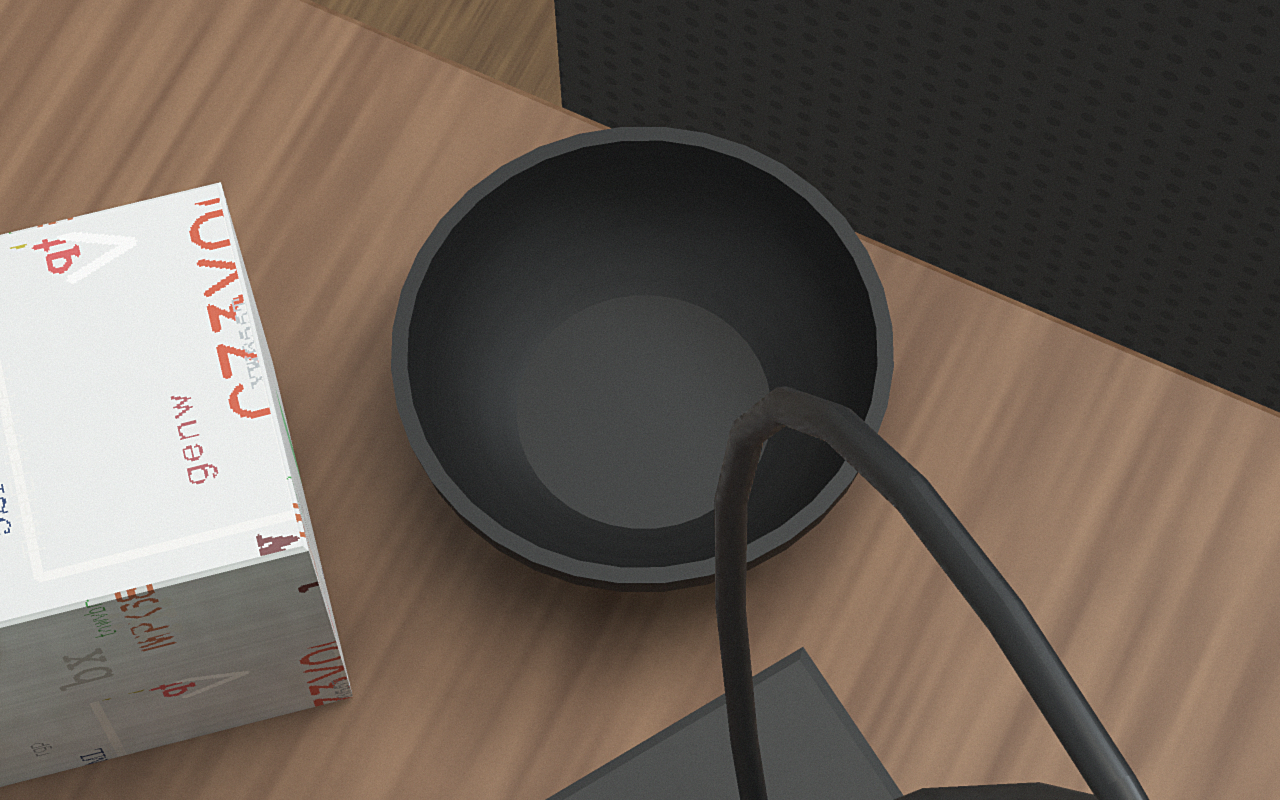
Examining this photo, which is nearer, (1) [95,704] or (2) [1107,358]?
(1) [95,704]

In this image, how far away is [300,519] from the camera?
20.61 inches

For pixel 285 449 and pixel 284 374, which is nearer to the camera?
pixel 285 449

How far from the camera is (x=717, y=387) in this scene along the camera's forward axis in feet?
2.006

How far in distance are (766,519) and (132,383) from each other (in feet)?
0.414

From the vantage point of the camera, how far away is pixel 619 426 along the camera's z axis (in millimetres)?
608

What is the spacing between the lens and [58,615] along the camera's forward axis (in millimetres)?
518

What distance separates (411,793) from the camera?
58.4cm

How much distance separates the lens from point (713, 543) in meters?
0.592

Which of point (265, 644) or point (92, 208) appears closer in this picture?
point (265, 644)

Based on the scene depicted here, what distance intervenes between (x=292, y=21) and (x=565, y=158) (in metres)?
0.081

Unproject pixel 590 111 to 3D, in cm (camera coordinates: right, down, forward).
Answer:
(-1.9, -10.8, 119.0)

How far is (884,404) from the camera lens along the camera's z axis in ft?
1.897

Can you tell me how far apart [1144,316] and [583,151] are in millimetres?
560

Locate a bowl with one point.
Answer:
(634, 352)

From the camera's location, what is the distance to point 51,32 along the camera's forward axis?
65.0cm

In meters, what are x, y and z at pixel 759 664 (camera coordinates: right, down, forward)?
(0.022, 0.049, 0.593)

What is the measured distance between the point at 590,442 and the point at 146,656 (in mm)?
104
